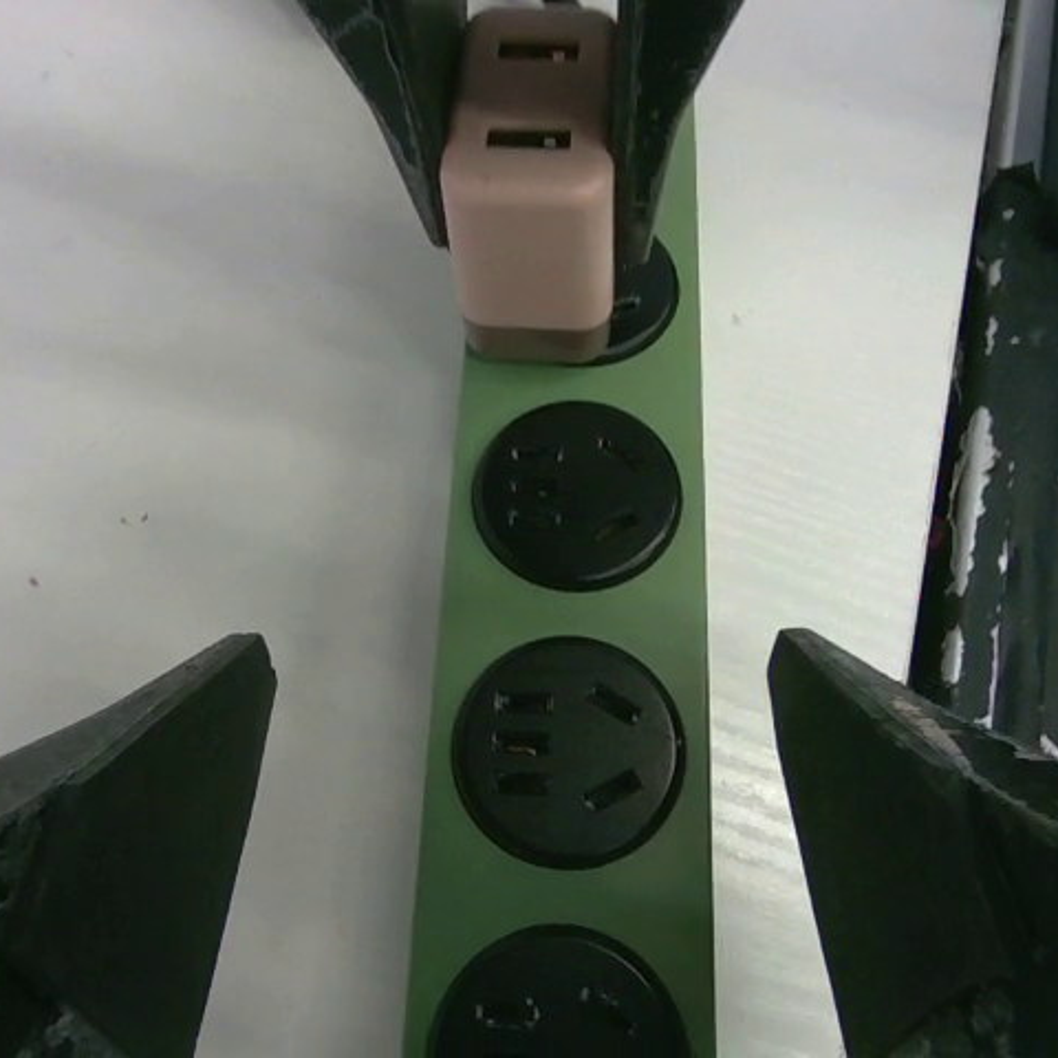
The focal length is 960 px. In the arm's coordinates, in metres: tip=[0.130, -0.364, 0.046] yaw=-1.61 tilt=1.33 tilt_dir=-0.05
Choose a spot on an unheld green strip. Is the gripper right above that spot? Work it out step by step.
Unheld green strip: pixel (488, 893)
Where the gripper would land: (519, 662)
Offset right in the image ≈ -0.006 m
Offset up in the image ≈ -0.034 m
Image right, in the arm's axes = (cos(yaw), sin(yaw)) = (cos(-1.61), sin(-1.61)) = (-0.039, -0.999)
Image up, in the arm's axes = (-sin(yaw), cos(yaw)) = (0.999, -0.039)
Move = offset right * image right + offset up * image up = -0.006 * (-0.039, -0.999) + (-0.034) * (0.999, -0.039) = (-0.034, 0.007) m
Target = tip + move = (0.130, -0.364) + (-0.034, 0.007) = (0.096, -0.357) m
Distance to move = sqrt((-0.034)^2 + 0.007^2) = 0.035 m
Lined up (within 0.02 m)? 0.035 >= 0.02, so no
